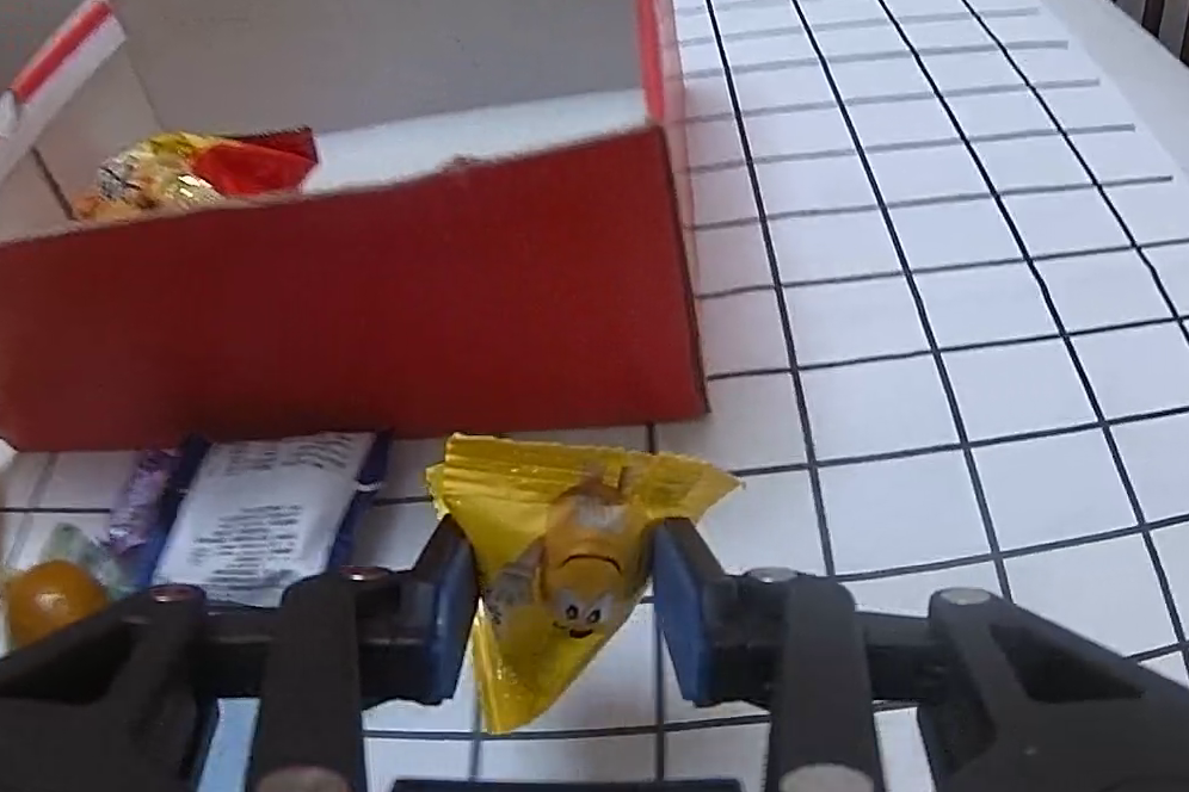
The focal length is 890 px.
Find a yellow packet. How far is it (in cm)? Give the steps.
Location: (558, 519)
Endpoints: (440, 463), (626, 617)
Size in pixels = √((626 − 440)² + (617 − 463)²) = 241 px
Physical size ≈ 3.9 cm
Depth = focal length × physical size ÷ size in pixels = 890 × 3.9 ÷ 241 = 14.4 cm
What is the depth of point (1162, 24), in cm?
84.9
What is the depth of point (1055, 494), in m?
0.228
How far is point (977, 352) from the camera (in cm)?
27.0
